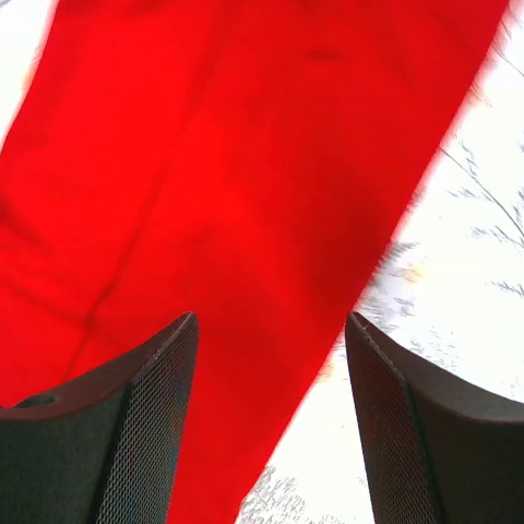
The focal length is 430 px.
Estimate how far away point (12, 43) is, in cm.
26.6
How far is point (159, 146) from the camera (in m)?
0.25
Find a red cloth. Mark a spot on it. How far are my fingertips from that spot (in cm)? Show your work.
Where the fingertips would meet: pixel (270, 322), depth ≈ 14.9 cm
Red cloth: pixel (216, 158), depth ≈ 24.4 cm
Forward = object depth − fingertip depth = 24.4 − 14.9 = 9.5 cm
Right of the fingertips ≈ -3.1 cm
Down from the fingertips ≈ -8.1 cm
Total distance = √(forward² + right² + down²) = √(9.5² + (-3.1)² + (-8.1)²) = 12.9 cm
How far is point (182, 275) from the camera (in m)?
0.26
